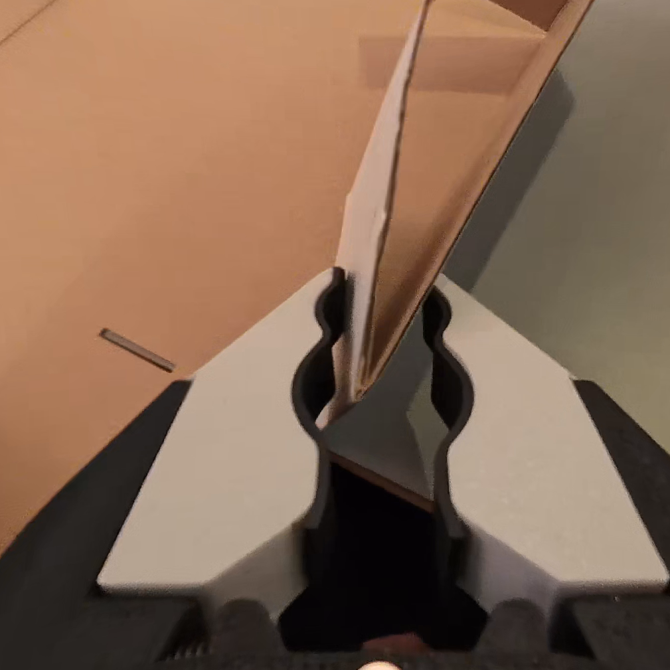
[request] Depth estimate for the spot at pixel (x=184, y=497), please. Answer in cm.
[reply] That's 7.6 centimeters.
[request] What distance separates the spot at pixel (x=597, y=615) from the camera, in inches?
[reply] Maybe 2.3 inches.
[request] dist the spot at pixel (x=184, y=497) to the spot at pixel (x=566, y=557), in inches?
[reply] Looks like 2.0 inches.
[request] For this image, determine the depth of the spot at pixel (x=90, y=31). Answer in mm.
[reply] Close to 347 millimeters.
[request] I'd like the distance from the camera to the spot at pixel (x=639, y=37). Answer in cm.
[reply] 24.6 centimeters, roughly.
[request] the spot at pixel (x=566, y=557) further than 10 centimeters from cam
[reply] No.
